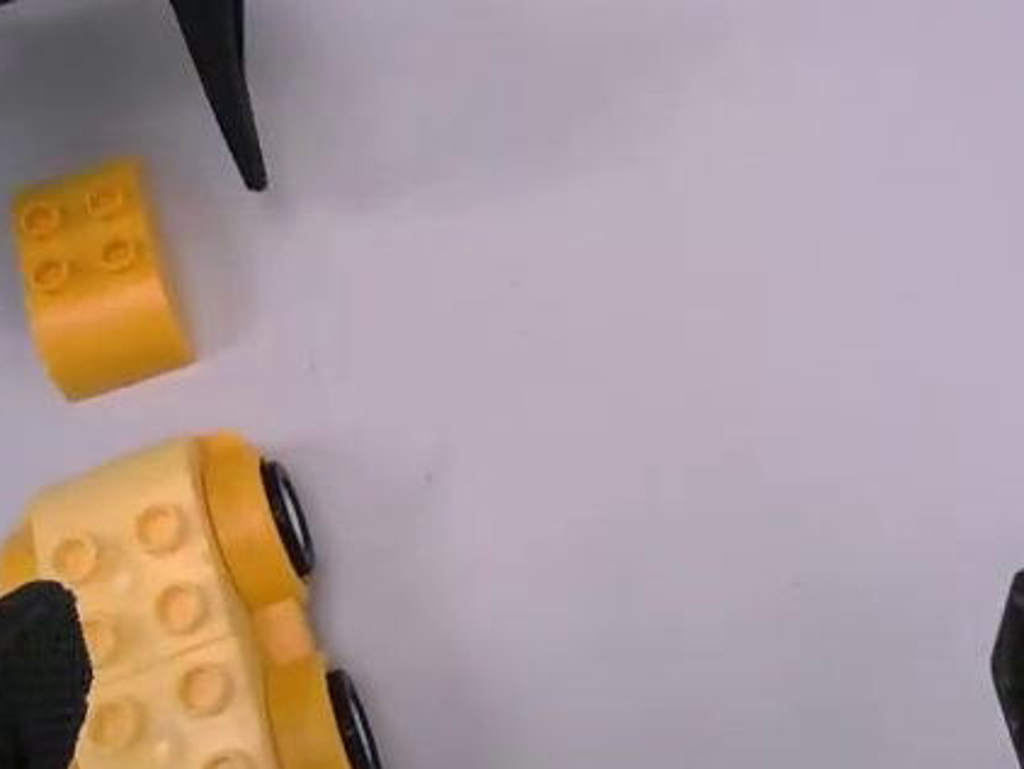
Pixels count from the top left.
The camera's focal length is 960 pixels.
gripper opening for the yellow studded block @ [105, 319]: 33 mm.
camera range to the yellow studded block @ [105, 319]: 228 mm.
the yellow studded block @ [105, 319] actual length: 56 mm.
